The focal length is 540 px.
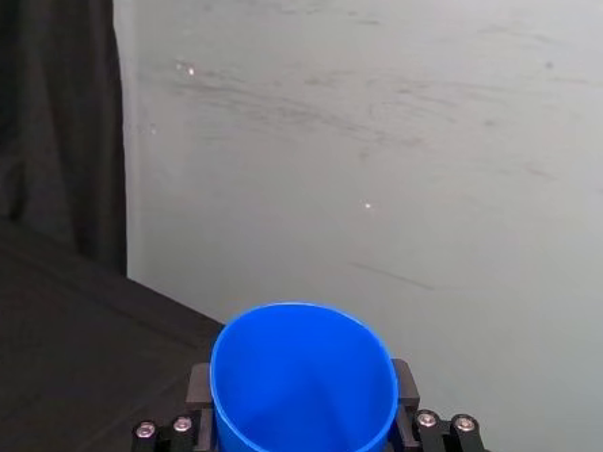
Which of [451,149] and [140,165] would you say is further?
[140,165]

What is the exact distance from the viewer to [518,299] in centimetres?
65.7

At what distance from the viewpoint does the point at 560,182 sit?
59.6 cm

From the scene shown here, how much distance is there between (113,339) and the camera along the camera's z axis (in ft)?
1.563

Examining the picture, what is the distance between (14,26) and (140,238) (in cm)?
41.4

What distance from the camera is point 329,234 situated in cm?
76.8

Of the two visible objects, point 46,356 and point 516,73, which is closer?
point 46,356

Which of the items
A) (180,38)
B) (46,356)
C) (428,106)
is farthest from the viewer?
(180,38)

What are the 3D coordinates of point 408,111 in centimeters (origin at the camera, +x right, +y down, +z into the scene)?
(13.0, -14.0, 65.9)

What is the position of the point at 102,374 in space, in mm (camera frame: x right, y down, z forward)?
(-165, 123, 431)

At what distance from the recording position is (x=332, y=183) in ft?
2.432

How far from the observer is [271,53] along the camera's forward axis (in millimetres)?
731

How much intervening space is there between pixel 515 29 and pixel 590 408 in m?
0.445

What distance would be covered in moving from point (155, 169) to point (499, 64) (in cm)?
57.3

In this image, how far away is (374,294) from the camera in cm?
75.8

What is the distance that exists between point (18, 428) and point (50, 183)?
0.586 metres

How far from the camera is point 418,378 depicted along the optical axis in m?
0.763

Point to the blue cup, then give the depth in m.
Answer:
(301,406), 0.195 m
